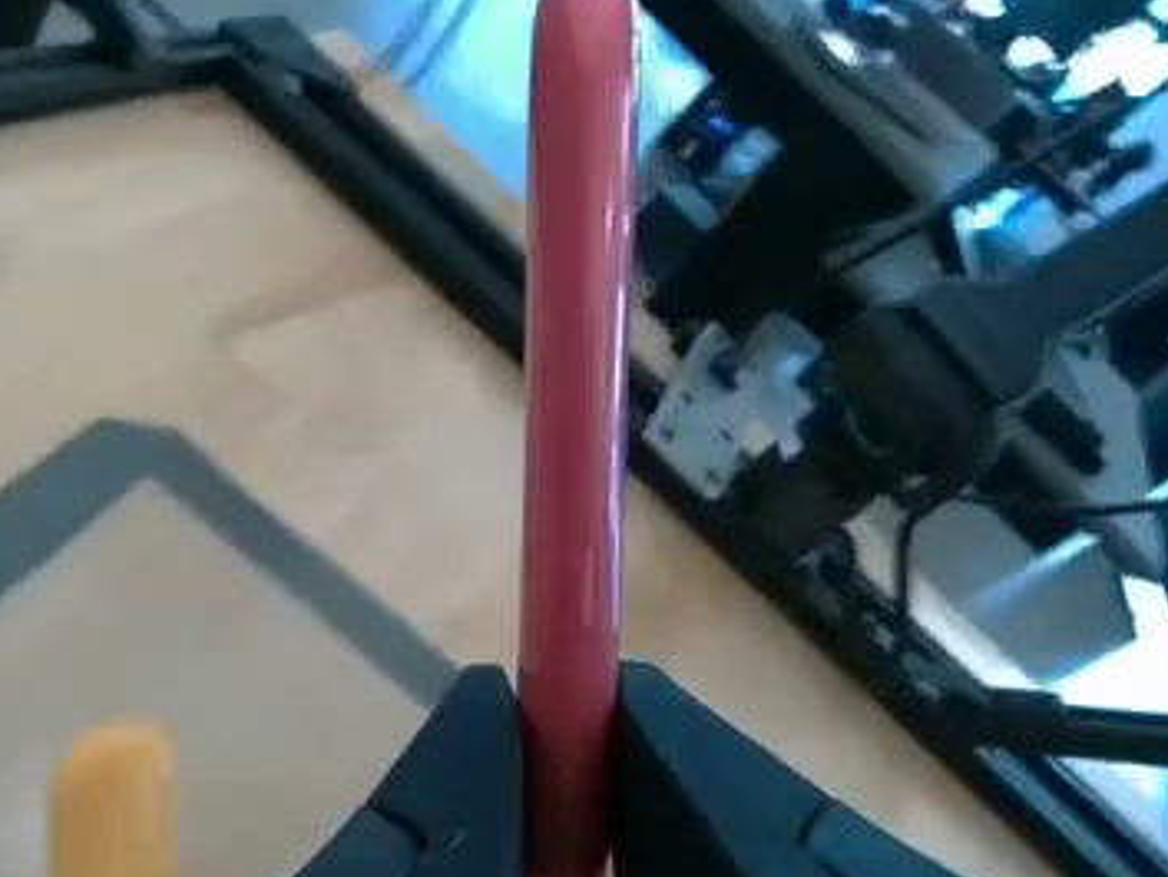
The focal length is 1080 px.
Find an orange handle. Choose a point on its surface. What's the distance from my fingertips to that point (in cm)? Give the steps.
Where the fingertips would meet: at (551, 705), depth ≈ 11.0 cm
Orange handle: at (117, 829), depth ≈ 14.7 cm
Forward = object depth − fingertip depth = 14.7 − 11.0 = 3.7 cm
Right of the fingertips ≈ -5.6 cm
Down from the fingertips ≈ 2.4 cm
Straight-line distance = √(forward² + right² + down²) = √(3.7² + (-5.6)² + 2.4²) = 7.1 cm
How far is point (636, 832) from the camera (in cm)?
8.5
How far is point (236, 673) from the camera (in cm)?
32.3
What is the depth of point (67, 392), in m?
0.35
